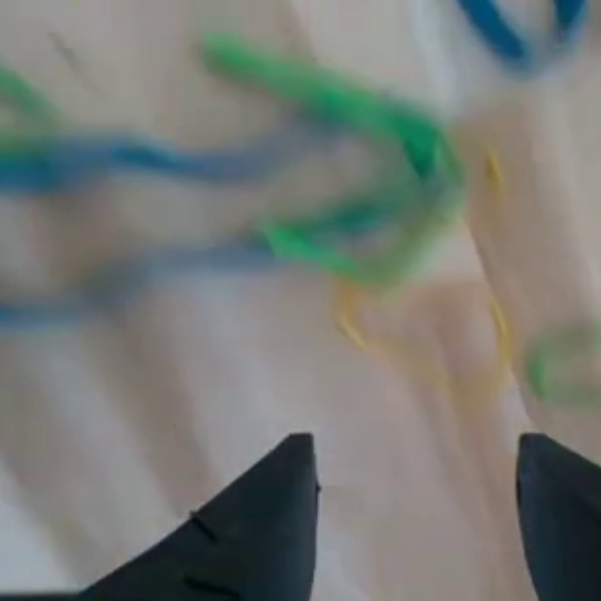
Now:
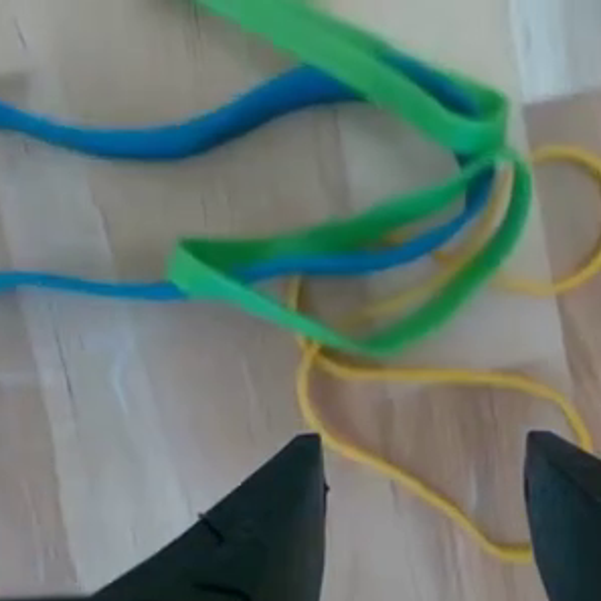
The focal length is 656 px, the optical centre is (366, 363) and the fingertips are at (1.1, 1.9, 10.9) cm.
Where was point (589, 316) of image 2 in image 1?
[490, 239]
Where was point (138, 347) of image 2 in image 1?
[230, 300]
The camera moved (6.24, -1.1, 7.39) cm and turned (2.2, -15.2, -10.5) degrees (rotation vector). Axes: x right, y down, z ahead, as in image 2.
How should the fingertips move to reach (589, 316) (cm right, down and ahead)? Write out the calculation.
Match in image 1: (490, 239)
Lens distortion: small
With the camera's turn undone = (490, 239) rotated by (-2.2, 15.2, 10.5) degrees = (703, 298)
Disparity in x = 703 - 589 = 114 px
Pixels from centre = 703 - 366 = 337 px
Depth = (focal length * move right - pixels from centre * move ahead) / disparity = (656 * 6.24 - 337 * 7.39) / 114 = (4093.44 - 2490.43) / 114 = 1603.01 / 114 = 14.1 cm
Right of the camera = (x - centre x) * depth / focal length = (589 - 366) * 14.1 / 656 = 4.8 cm
Down from the camera = (y - centre y) * depth / focal length = (316 - 363) * 14.1 / 656 = -1.0 cm
From the fingertips = (right, down, depth) - fingertips = (4.8, -1.0, 14.1) - (1.1, 1.9, 10.9) = (3.7, -2.9, 3.2) cm
Would the fingertips close on that exact spot? no
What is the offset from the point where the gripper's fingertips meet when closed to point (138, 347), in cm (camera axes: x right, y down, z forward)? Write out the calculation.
Match in image 1: (230, 300)
Lens distortion: small
With the camera's turn undone = (230, 300) rotated by (-2.2, 15.2, 10.5) degrees = (416, 319)
Disparity in x = 416 - 138 = 278 px
Pixels from centre = 416 - 366 = 50 px
Depth = (focal length * move right - pixels from centre * move ahead) / disparity = (656 * 6.24 - 50 * 7.39) / 278 = (4093.44 - 369.5) / 278 = 3723.94 / 278 = 13.4 cm
Right of the camera = (x - centre x) * depth / focal length = (138 - 366) * 13.4 / 656 = -4.7 cm
Down from the camera = (y - centre y) * depth / focal length = (347 - 363) * 13.4 / 656 = -0.3 cm
From the fingertips = (right, down, depth) - fingertips = (-4.7, -0.3, 13.4) - (1.1, 1.9, 10.9) = (-5.8, -2.2, 2.5) cm
Would the fingertips close on that exact spot? no
